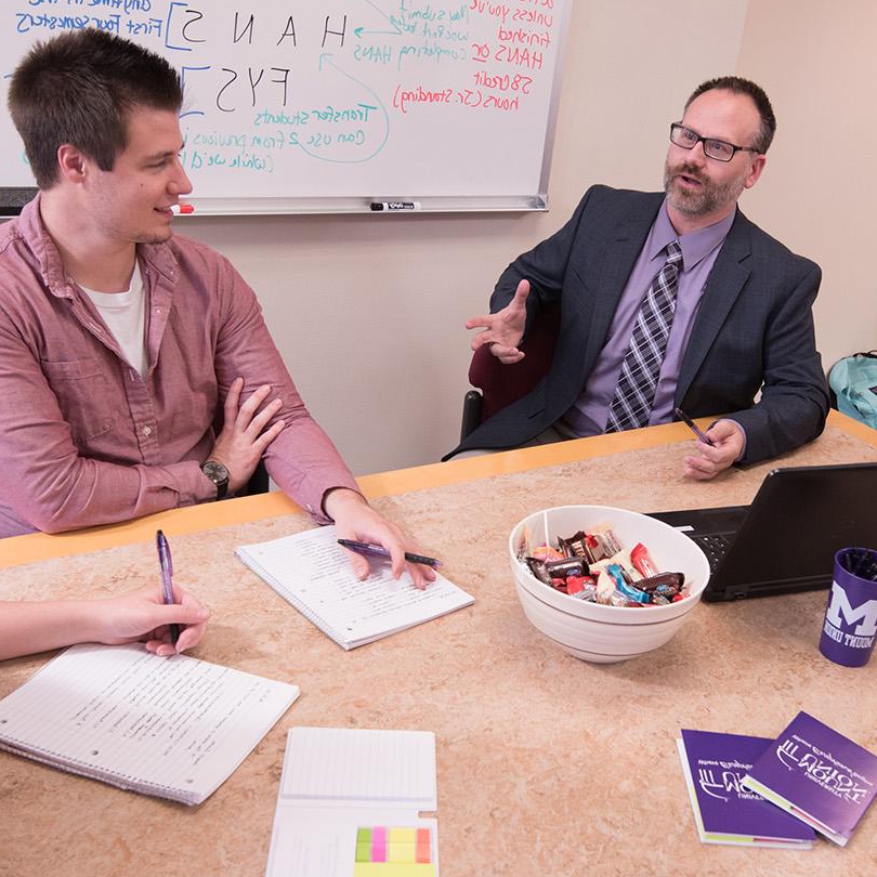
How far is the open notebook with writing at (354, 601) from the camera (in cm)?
130.9
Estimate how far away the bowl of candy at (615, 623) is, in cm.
124.0
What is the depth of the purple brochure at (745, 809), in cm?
102.7
